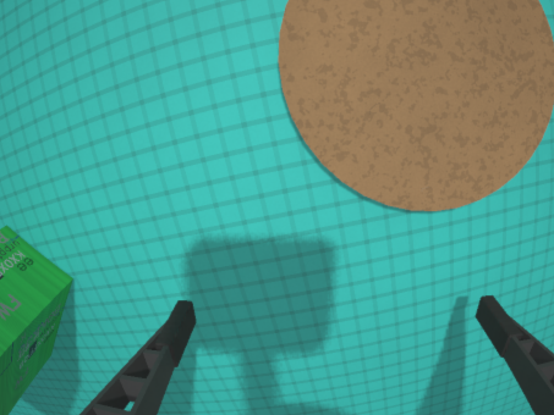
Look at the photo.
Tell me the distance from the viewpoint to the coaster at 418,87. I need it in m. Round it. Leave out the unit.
0.10

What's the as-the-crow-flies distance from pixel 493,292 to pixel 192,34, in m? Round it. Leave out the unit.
0.16

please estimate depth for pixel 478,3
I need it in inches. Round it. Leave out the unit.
4

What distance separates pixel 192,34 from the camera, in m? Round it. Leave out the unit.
0.10

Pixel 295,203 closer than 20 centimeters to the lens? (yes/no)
Yes.

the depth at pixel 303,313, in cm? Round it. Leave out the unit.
14

